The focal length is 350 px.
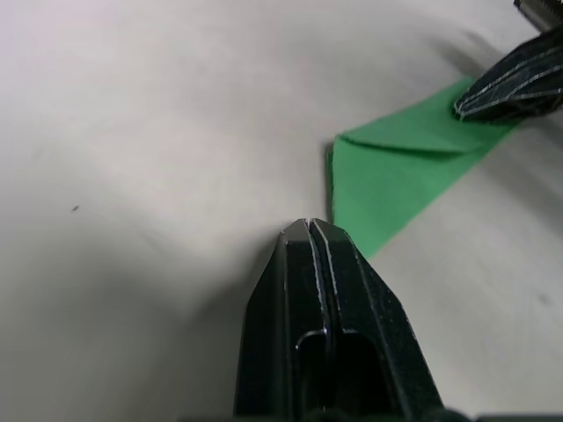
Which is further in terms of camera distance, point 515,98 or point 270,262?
point 515,98

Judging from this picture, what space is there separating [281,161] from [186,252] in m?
0.04

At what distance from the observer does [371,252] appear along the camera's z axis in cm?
9.9

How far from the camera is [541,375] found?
8.9 centimetres

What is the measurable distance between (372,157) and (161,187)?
70 mm

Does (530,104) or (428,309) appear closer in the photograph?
(428,309)

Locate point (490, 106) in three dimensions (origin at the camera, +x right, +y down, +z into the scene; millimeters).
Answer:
(91, -45, 149)

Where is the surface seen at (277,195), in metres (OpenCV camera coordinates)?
(-0.001, -0.004, 0.104)

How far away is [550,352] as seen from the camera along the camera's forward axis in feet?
0.30

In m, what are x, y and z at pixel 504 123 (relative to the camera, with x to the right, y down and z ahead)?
(0.101, -0.039, 0.155)

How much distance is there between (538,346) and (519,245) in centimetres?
3.5

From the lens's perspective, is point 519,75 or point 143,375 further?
point 519,75

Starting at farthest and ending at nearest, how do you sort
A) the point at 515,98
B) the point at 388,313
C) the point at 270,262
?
the point at 515,98 > the point at 270,262 > the point at 388,313

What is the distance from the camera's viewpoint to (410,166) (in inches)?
4.82

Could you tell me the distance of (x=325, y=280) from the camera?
66 millimetres

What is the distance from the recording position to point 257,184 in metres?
0.10

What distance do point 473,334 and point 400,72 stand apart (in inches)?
4.60

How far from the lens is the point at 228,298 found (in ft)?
0.27

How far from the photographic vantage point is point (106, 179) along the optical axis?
0.10m

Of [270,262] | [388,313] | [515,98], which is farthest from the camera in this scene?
[515,98]

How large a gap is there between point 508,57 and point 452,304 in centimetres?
12.6

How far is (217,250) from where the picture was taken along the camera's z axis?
0.298 feet

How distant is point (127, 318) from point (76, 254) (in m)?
0.02
